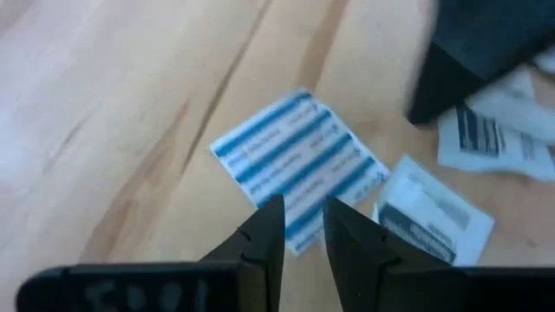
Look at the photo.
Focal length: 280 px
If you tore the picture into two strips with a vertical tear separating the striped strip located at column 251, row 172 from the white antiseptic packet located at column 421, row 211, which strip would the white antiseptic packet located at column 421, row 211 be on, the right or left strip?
right
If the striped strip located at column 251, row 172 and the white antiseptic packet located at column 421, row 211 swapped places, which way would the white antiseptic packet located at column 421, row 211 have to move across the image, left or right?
left
